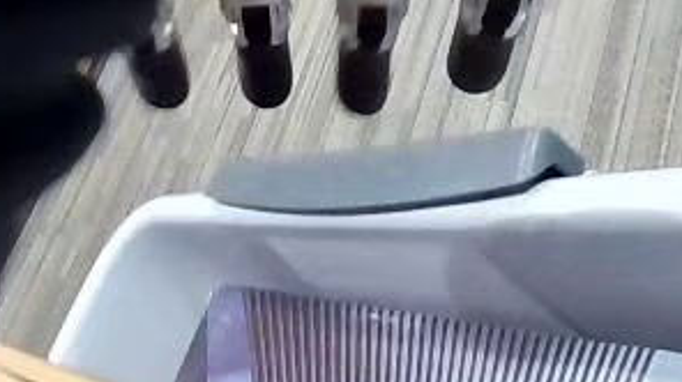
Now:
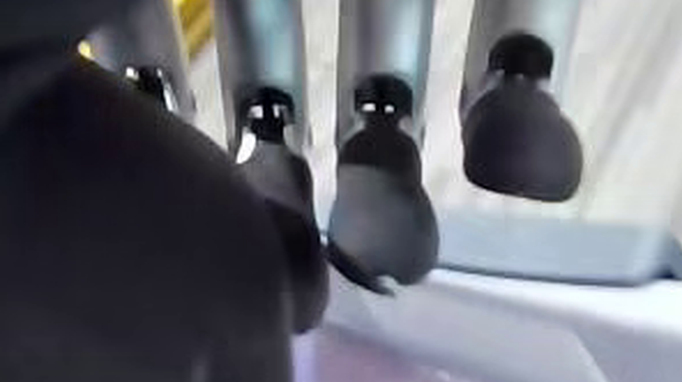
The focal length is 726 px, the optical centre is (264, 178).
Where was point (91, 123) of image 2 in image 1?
moved
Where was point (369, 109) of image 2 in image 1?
moved
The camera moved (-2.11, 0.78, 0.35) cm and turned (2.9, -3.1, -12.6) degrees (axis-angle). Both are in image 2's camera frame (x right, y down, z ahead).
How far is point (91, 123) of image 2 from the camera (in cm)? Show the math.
Same point in image 1: it moved, so can't triangulate
Estimated depth ≈ 7.3 cm
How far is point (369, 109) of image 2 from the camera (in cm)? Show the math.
Same point in image 1: it moved, so can't triangulate
Estimated depth ≈ 14.8 cm
